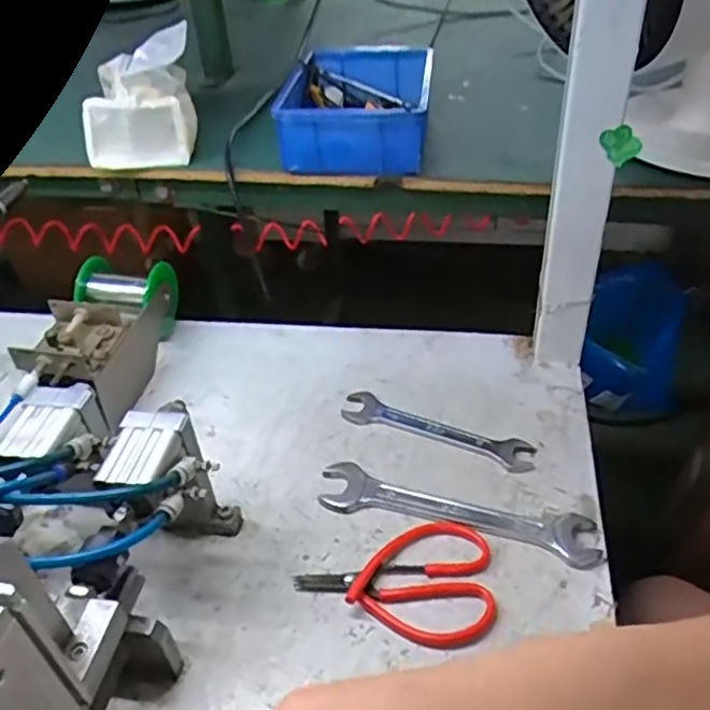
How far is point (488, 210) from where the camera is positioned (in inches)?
26.37

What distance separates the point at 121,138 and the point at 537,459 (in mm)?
489

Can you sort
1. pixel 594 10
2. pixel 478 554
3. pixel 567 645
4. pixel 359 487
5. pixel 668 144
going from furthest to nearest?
pixel 668 144 > pixel 359 487 > pixel 478 554 > pixel 594 10 > pixel 567 645

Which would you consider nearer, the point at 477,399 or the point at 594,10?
the point at 594,10

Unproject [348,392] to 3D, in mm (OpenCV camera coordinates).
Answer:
(-6, 33, 608)

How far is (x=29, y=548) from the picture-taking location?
50.5 cm

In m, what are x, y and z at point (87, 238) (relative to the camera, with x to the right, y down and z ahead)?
(-0.729, -0.318, 1.846)

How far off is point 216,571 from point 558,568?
0.23m

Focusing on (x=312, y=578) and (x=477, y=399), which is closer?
(x=312, y=578)

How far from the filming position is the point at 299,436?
57.1cm

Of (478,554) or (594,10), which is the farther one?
(478,554)

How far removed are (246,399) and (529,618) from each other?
30.5 cm

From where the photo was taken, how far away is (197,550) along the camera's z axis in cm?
48.7

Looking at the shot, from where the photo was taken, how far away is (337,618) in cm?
43.8

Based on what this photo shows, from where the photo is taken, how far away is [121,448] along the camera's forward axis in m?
0.42

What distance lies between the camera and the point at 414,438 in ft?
1.81

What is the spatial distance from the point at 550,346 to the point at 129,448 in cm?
37.2

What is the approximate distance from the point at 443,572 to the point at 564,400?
205 mm

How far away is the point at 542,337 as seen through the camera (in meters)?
0.60

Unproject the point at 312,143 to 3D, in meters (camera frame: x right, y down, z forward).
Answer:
(-0.039, -0.194, 0.620)

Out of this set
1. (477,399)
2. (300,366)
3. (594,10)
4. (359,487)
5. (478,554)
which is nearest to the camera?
(594,10)

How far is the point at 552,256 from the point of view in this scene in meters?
0.56

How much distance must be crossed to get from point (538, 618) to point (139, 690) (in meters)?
0.25
